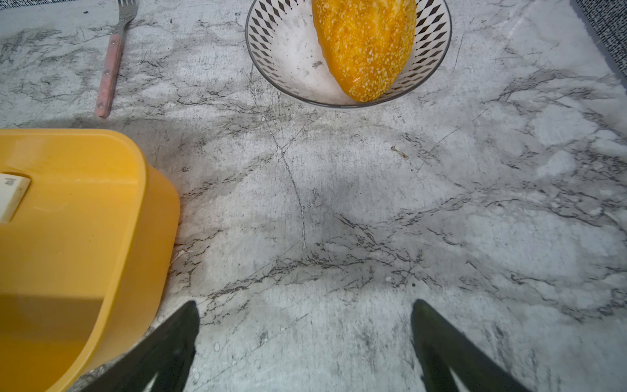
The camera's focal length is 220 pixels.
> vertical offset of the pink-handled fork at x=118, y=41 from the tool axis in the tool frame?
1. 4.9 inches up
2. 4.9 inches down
1
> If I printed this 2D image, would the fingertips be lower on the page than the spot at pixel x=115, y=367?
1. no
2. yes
1
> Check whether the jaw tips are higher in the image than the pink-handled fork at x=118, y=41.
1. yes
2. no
2
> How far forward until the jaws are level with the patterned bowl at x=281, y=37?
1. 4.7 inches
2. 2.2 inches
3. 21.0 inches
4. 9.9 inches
4
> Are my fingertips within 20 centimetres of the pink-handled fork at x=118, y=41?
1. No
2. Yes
1
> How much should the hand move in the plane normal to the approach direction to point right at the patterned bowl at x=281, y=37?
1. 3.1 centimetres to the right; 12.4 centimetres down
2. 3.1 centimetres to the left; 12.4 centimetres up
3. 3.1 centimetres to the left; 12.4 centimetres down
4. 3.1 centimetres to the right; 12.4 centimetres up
2
